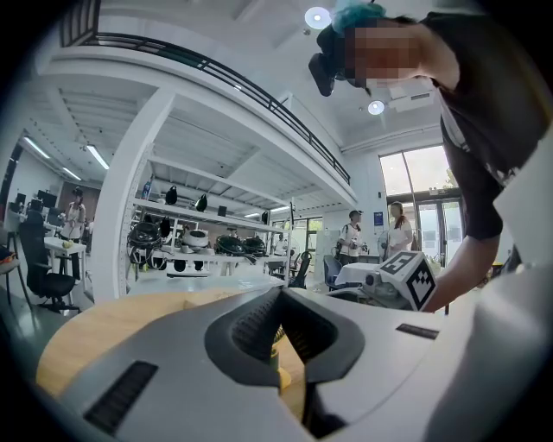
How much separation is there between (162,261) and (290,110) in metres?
3.87

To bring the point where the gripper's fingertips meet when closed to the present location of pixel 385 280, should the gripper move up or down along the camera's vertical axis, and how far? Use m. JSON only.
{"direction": "down", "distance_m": 0.044}

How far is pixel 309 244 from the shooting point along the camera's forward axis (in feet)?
17.89

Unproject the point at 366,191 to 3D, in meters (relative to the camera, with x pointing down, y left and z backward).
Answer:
(-1.055, -3.032, -3.940)

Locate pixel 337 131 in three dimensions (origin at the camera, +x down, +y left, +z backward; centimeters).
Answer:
(-321.7, -209.6, -388.3)

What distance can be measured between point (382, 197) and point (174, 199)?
521.1 centimetres

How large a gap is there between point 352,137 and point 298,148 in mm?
3775

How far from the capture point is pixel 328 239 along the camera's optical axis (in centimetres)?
435.8

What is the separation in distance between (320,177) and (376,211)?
8.584ft

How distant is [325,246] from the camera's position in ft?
14.43

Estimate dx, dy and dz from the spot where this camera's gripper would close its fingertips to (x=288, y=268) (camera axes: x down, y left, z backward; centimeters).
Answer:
(65.2, -14.1, -181.5)

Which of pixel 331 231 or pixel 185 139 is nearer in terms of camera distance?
pixel 185 139

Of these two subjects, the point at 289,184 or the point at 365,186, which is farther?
the point at 365,186

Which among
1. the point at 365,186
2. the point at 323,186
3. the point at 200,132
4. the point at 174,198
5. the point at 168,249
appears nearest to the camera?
the point at 168,249

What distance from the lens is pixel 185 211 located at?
1.06 metres

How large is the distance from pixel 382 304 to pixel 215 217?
53.83 inches

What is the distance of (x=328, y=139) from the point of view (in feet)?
12.76

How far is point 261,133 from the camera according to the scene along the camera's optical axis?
157.1cm

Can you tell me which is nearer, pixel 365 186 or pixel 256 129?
pixel 256 129

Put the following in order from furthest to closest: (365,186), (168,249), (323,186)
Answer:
1. (365,186)
2. (323,186)
3. (168,249)

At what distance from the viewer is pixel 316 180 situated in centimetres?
268.4

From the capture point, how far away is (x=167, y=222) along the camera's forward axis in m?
1.36

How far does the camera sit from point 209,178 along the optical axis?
124.1cm

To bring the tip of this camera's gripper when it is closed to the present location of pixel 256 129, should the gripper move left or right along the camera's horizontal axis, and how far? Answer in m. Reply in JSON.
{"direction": "left", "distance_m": 0.302}

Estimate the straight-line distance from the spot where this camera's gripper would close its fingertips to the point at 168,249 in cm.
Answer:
156.9

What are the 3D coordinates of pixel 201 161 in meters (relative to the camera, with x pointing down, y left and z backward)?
(-1.364, 1.734, -2.568)

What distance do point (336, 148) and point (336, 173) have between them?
83.25 inches
